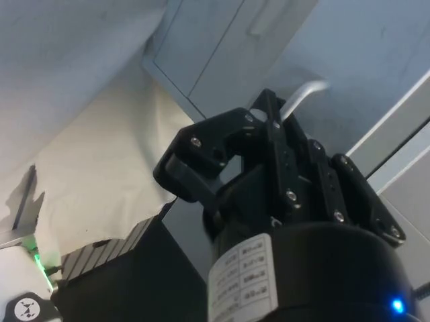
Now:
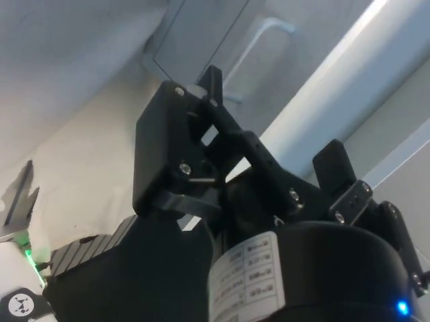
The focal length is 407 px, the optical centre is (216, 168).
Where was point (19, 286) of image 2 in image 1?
[25, 291]
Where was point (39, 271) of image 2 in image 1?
[49, 275]
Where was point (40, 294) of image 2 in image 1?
[48, 298]
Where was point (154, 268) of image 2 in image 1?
[169, 273]
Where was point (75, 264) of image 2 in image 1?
[90, 268]
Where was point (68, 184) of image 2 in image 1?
[75, 188]
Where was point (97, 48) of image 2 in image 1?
[93, 51]
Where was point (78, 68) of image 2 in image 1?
[76, 72]
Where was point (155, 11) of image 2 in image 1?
[153, 12]
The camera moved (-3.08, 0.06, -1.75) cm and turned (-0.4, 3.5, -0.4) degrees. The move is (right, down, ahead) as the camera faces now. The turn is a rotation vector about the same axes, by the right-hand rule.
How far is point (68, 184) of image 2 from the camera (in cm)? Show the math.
Same point in image 1: (75, 188)
Lens distortion: small
Without the rotation = (75, 188) rotated by (0.4, -3.5, 0.4) degrees = (46, 184)
Disparity in x = 46 − 68 = -22 px
Pixels from centre = 46 − 216 = -170 px
Depth = (focal length × move right − pixels from centre × move ahead) ÷ disparity = (407 × (-3.08) − (-170) × (-1.75)) ÷ (-22) = (-1253.56 − 297.5) ÷ (-22) = -1551.06 ÷ (-22) = 70.5 cm
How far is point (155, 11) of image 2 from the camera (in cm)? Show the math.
Same point in image 1: (153, 12)
Lens distortion: small
Without the rotation = (153, 12) rotated by (0.4, -3.5, 0.4) degrees = (128, 6)
Disparity in x = 128 − 155 = -27 px
Pixels from centre = 128 − 216 = -88 px
Depth = (focal length × move right − pixels from centre × move ahead) ÷ disparity = (407 × (-3.08) − (-88) × (-1.75)) ÷ (-27) = (-1253.56 − 154) ÷ (-27) = -1407.56 ÷ (-27) = 52.1 cm
